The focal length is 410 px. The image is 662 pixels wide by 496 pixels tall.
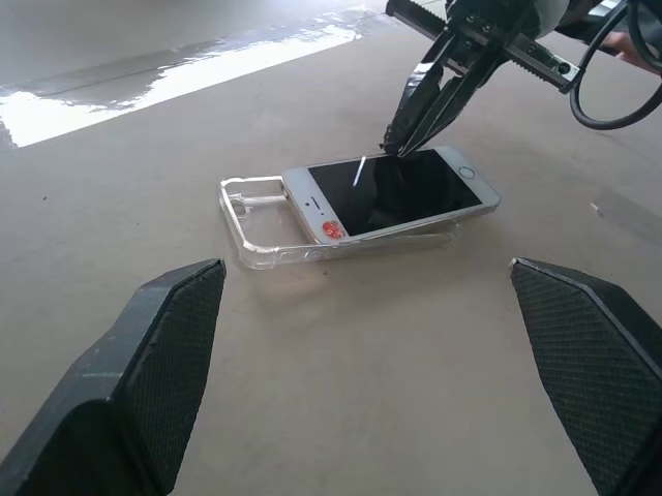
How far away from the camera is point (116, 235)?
7.16 inches

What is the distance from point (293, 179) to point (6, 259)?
5.11 inches

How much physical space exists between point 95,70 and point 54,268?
0.559 ft

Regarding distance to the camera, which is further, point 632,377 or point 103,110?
point 103,110

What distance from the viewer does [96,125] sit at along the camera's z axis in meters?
0.230

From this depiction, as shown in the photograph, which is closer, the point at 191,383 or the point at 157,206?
the point at 191,383

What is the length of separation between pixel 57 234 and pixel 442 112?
20.3cm

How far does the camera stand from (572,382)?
77 millimetres

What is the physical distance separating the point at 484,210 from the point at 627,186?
157 mm

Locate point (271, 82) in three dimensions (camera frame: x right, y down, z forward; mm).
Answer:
(-43, -121, 295)

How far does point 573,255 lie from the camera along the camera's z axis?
0.228 meters

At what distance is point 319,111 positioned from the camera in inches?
11.04

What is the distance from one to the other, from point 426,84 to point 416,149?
0.038 metres

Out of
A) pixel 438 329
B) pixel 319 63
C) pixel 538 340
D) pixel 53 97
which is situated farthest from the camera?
pixel 319 63

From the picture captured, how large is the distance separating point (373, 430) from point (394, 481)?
0.017 metres

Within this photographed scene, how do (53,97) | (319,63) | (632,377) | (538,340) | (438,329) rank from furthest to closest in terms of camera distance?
1. (319,63)
2. (53,97)
3. (438,329)
4. (538,340)
5. (632,377)

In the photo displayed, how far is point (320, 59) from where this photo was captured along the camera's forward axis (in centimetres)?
33.0

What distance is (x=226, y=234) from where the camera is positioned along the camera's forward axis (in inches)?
7.74

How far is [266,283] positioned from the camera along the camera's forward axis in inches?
7.11

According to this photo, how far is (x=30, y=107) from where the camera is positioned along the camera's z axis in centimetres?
23.0

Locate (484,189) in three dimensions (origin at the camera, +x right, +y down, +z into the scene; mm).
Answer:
(88, -34, 235)

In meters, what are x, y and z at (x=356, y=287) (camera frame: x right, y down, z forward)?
(0.011, 0.018, 0.189)

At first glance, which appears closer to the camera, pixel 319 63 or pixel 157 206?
pixel 157 206
